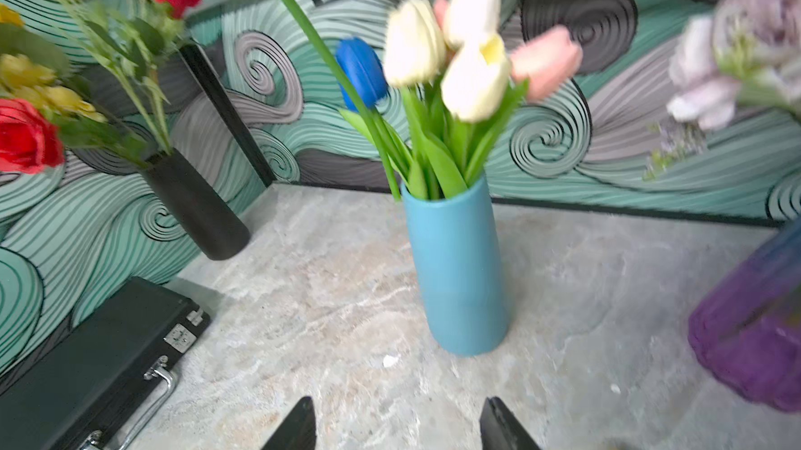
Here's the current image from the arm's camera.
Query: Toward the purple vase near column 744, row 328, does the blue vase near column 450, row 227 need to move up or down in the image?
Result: Down
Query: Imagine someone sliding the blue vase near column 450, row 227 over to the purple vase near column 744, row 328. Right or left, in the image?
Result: Right
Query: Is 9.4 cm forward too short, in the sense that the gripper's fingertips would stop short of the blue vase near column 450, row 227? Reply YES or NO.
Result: YES
